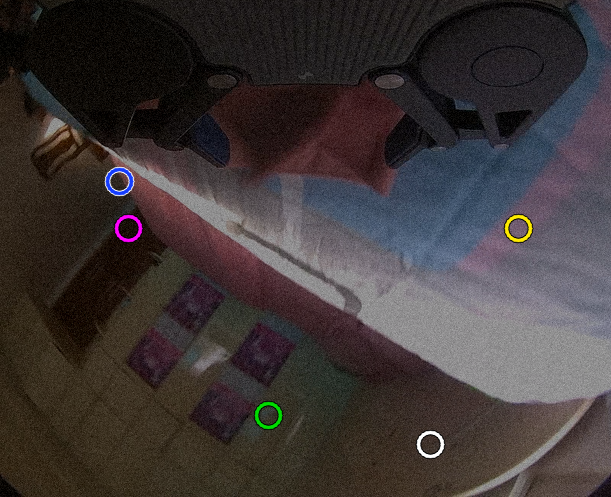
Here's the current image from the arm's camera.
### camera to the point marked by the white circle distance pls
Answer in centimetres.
66.1

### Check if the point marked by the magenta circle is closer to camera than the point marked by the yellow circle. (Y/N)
N.

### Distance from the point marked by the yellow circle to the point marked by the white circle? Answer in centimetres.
88.4

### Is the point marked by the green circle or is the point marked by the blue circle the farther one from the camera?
point marked by the blue circle

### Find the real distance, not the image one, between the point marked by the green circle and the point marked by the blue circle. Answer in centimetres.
297.6

